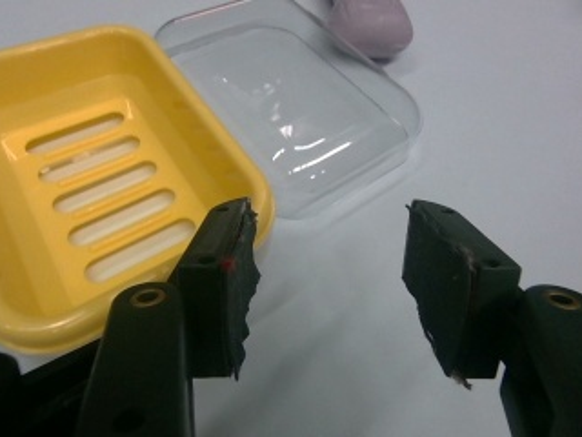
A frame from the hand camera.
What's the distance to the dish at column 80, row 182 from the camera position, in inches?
6.5 in.
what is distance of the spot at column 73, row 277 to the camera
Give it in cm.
14.5 cm.
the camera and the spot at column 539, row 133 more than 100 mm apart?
Yes.
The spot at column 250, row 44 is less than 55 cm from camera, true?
Yes.
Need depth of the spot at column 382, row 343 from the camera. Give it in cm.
15.0 cm.
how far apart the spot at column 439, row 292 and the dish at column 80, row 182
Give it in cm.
14.6 cm.
